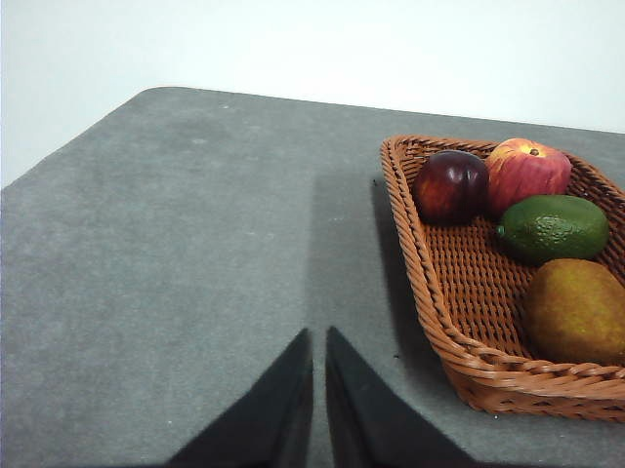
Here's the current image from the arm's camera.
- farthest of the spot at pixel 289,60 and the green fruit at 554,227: spot at pixel 289,60
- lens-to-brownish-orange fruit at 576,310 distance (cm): 24.2
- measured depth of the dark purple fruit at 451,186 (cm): 36.2
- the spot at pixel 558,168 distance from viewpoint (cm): 36.2
